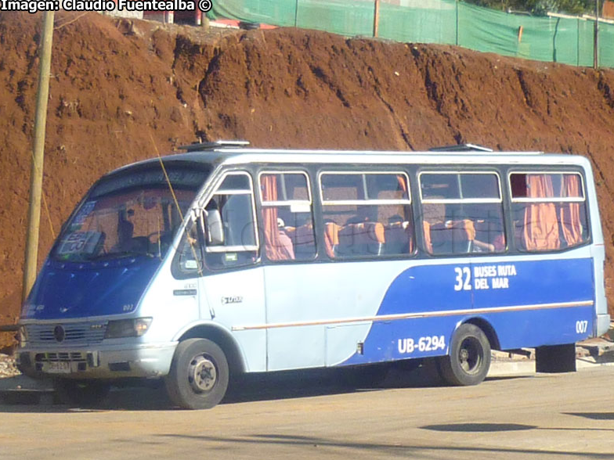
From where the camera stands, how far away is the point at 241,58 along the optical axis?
93.3 ft

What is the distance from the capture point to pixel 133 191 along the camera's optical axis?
1260 centimetres

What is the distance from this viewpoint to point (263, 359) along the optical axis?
12394 millimetres

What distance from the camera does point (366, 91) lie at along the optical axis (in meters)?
30.9

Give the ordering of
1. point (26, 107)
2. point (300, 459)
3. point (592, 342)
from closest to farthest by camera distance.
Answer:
point (300, 459) → point (592, 342) → point (26, 107)

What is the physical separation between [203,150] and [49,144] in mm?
12009

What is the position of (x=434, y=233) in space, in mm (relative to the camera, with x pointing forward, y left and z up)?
(14317, -1618, -45)

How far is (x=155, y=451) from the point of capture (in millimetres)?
8645

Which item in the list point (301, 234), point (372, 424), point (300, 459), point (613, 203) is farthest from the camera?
point (613, 203)

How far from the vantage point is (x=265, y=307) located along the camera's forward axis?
12463 mm

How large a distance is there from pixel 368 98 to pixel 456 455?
22961 mm

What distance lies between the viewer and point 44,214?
23245 millimetres

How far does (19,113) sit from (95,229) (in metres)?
13.1

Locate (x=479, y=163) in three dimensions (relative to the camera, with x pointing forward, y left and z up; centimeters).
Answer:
(1498, -230, 89)

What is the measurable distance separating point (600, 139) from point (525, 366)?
19381 millimetres

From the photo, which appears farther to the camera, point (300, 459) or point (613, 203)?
point (613, 203)

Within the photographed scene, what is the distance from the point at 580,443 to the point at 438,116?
2373cm

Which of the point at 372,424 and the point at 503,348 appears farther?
the point at 503,348

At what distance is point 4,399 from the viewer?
13120 millimetres

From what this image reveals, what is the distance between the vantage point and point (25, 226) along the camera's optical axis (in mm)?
22856

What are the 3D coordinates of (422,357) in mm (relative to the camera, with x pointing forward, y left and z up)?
(13937, -1429, -1574)

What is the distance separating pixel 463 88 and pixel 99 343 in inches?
913

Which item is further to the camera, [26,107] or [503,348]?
[26,107]
